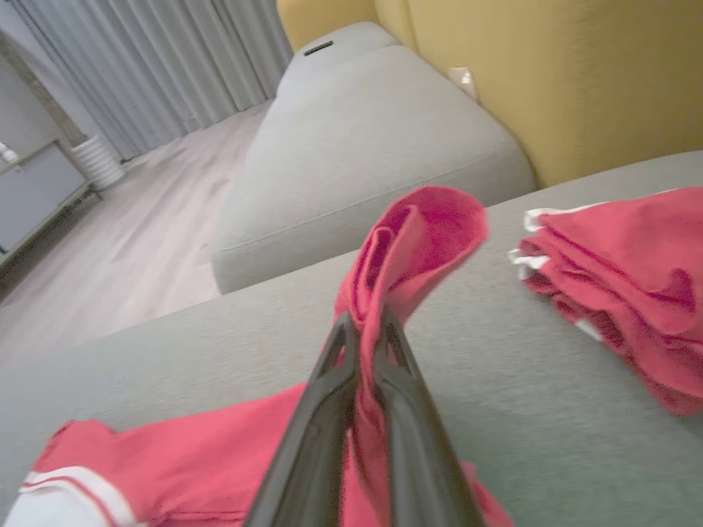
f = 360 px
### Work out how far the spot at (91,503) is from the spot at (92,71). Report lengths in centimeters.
Somewhere around 419.7 centimeters.

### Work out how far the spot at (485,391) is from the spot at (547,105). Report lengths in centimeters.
Somewhere around 43.8 centimeters.

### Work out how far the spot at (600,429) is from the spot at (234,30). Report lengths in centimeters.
Somewhere around 381.3 centimeters.

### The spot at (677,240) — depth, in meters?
Depth: 0.213 meters.

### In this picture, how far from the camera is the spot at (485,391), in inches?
The camera is 8.2 inches from the spot at (485,391).

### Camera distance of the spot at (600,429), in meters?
Maybe 0.173 meters.

